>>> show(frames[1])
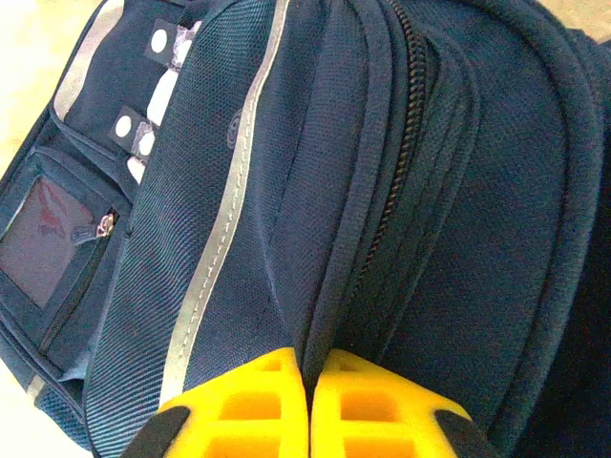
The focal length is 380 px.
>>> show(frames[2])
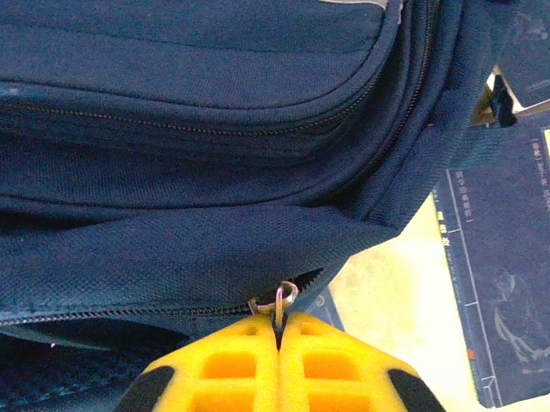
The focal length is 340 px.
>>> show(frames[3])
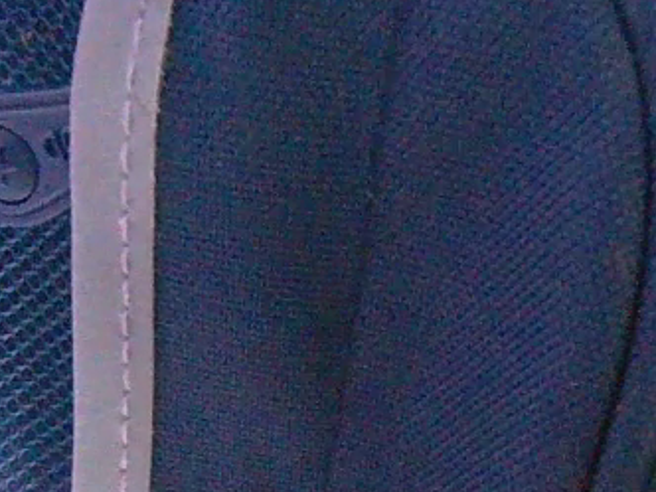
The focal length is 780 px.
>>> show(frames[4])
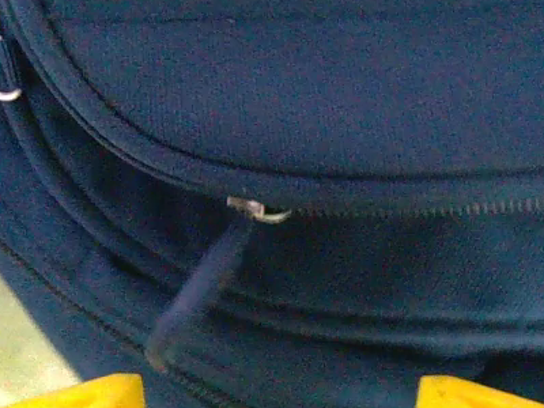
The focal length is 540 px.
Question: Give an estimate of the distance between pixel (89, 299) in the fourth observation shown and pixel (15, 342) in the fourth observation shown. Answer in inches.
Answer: 2.0 in

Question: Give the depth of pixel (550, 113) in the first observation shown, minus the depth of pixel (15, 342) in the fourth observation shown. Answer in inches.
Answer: -2.7 in

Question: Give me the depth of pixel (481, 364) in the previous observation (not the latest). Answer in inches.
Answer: 3.0 in

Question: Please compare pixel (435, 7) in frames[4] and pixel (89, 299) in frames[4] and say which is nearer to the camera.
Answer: pixel (435, 7) in frames[4]

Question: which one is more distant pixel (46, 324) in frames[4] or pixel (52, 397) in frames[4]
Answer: pixel (46, 324) in frames[4]

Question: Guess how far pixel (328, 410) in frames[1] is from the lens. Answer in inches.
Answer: 2.5 in

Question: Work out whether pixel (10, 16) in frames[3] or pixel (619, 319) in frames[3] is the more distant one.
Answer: pixel (10, 16) in frames[3]

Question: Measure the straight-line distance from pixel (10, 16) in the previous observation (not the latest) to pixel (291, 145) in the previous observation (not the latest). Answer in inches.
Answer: 1.3 in

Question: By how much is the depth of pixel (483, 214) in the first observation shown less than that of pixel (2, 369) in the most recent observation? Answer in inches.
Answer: 2.7 in

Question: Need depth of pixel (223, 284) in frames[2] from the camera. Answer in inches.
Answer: 3.9 in

